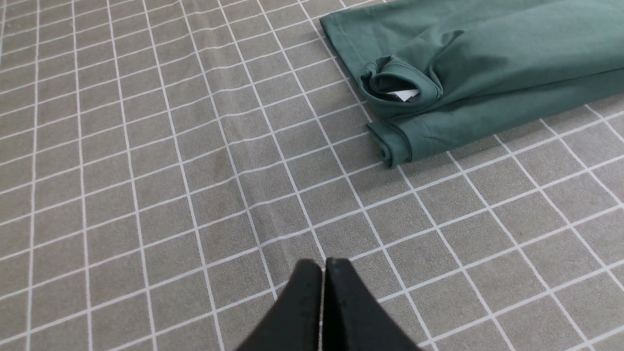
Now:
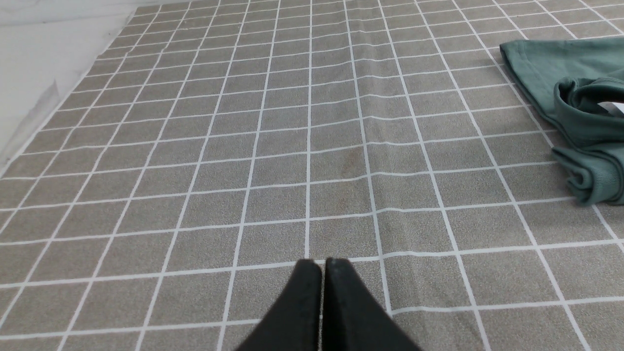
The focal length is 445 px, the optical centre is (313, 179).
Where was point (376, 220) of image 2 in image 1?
[250, 215]
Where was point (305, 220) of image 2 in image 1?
[194, 229]
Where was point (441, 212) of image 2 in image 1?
[296, 196]
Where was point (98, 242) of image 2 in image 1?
[19, 298]
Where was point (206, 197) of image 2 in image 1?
[102, 229]
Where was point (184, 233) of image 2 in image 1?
[94, 269]
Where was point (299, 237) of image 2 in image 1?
[193, 246]
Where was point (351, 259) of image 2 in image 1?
[237, 255]
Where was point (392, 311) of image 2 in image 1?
[274, 287]
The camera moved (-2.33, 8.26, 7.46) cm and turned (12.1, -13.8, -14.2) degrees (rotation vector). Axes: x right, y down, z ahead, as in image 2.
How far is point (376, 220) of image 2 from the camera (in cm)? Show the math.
In image 1: (250, 215)
Lens distortion: small
Without the rotation = (250, 215) rotated by (-12.1, 13.8, 14.2) degrees = (338, 308)
Parallax in y = 308 - 220 = 88 px
Pixels from centre = 308 - 179 = 129 px
Depth = (focal length · move down - pixels from centre · move ahead) / parallax = (445 · 8.26 - 129 · 7.46) / 88 = (3675.7 - 962.34) / 88 = 2713.36 / 88 = 30.8 cm
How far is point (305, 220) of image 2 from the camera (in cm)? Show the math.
In image 1: (194, 229)
Lens distortion: small
Without the rotation = (194, 229) rotated by (-12.1, 13.8, 14.2) degrees = (280, 305)
Parallax in y = 305 - 220 = 85 px
Pixels from centre = 305 - 179 = 126 px
Depth = (focal length · move down - pixels from centre · move ahead) / parallax = (445 · 8.26 - 126 · 7.46) / 85 = (3675.7 - 939.96) / 85 = 2735.74 / 85 = 32.2 cm
